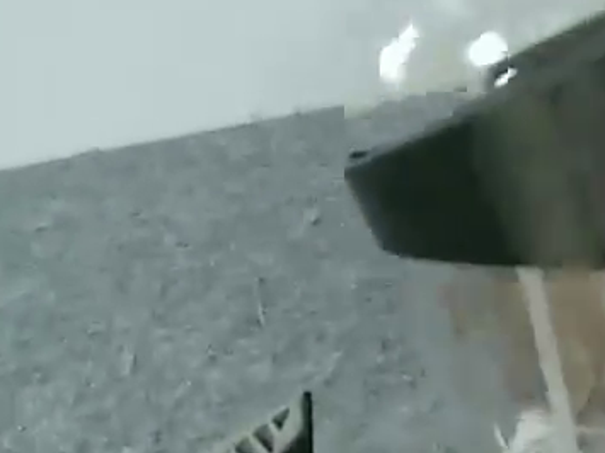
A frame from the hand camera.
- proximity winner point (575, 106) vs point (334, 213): point (575, 106)
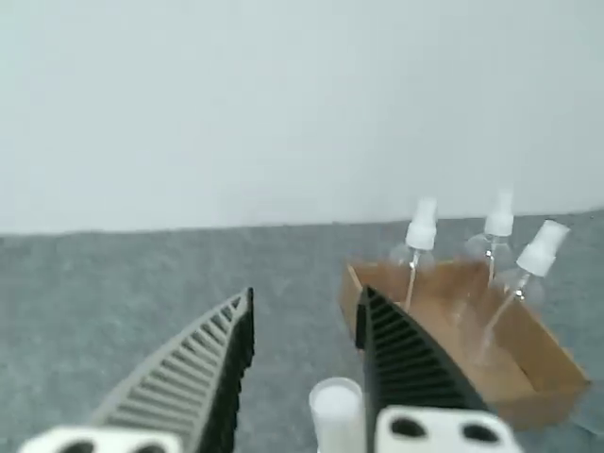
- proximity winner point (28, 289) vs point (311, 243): point (28, 289)
